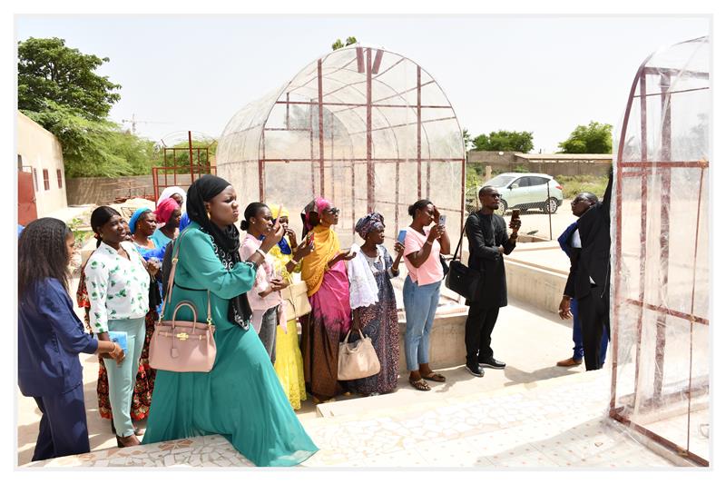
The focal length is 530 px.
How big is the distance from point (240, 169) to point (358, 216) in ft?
9.86

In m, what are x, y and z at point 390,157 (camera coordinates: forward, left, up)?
(8.27, -0.43, 1.31)

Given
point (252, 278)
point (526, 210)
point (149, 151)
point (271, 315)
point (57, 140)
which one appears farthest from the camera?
point (149, 151)

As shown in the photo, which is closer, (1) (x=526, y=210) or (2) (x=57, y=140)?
(1) (x=526, y=210)

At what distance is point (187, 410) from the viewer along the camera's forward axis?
2.61m

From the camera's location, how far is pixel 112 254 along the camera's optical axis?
3.00 metres

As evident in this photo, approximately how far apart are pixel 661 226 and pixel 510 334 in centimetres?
326

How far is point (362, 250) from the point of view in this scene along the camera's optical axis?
417 cm

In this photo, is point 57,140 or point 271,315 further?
point 57,140

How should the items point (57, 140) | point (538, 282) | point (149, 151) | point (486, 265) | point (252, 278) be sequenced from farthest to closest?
1. point (149, 151)
2. point (57, 140)
3. point (538, 282)
4. point (486, 265)
5. point (252, 278)

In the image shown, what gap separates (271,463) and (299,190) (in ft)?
17.8

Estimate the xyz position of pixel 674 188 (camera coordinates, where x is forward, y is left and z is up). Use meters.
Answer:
(2.65, -1.55, 0.27)

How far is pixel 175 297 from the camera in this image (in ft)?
8.05

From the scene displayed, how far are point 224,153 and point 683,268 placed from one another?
246 inches

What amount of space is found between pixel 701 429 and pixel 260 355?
2240 millimetres

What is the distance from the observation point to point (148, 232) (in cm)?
373

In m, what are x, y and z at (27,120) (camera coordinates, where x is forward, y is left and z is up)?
(17.27, 10.88, 3.95)

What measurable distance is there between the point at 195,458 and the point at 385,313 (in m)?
2.03

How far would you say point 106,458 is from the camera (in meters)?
2.44

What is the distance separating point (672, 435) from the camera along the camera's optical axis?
2738 mm

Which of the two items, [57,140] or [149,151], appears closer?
[57,140]

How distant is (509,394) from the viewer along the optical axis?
3449mm

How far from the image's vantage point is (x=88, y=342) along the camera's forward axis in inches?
98.8
